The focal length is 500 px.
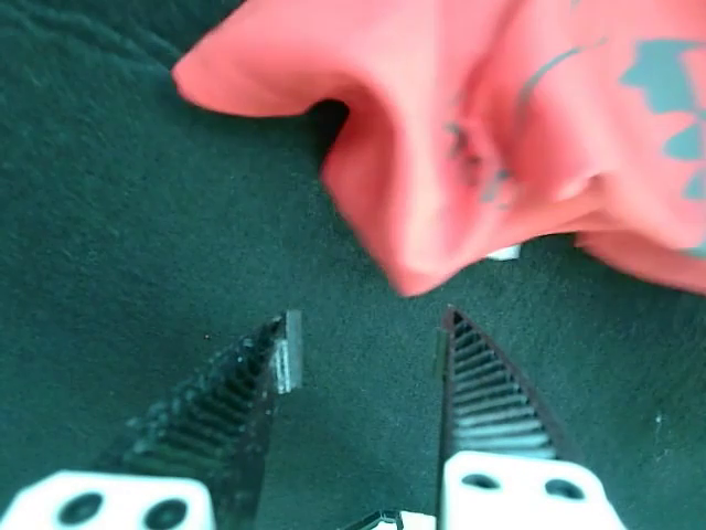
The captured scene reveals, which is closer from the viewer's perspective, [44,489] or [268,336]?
[44,489]

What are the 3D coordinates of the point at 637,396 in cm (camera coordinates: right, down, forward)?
(12.7, 5.9, 21.5)

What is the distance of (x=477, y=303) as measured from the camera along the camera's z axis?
197 millimetres

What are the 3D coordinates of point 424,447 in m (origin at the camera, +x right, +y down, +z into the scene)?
(0.036, 0.083, 0.220)

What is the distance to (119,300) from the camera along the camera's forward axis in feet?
0.638

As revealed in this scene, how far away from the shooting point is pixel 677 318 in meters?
0.202

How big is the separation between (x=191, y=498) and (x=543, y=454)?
0.056 meters

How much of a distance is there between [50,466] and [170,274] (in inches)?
4.51

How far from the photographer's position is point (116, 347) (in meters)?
0.202

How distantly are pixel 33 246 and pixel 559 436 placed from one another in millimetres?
184

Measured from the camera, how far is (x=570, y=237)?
188 millimetres

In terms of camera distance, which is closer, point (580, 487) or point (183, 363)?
point (580, 487)

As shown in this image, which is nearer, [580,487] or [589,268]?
[580,487]

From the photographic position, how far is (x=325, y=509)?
0.234m

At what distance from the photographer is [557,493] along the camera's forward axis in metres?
0.078

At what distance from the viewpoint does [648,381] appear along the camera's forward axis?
0.213 meters

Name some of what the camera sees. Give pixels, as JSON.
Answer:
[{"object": "red shirt", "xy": [496, 133]}]

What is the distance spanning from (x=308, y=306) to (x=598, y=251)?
112 millimetres
